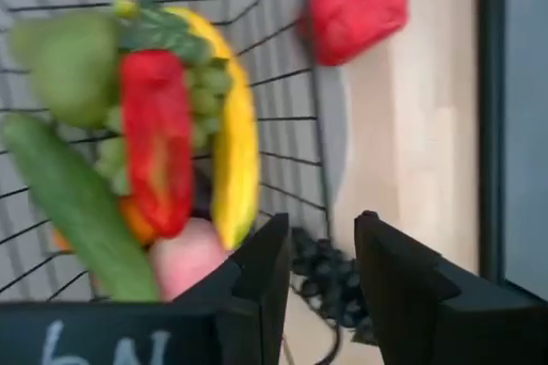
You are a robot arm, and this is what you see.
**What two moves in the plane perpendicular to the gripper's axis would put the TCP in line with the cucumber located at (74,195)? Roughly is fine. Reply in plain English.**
Shift 0.14 m to the left and 0.03 m down.

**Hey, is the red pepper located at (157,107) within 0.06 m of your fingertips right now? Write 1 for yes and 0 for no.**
0

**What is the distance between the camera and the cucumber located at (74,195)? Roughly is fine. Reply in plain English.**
Approximately 0.21 m.

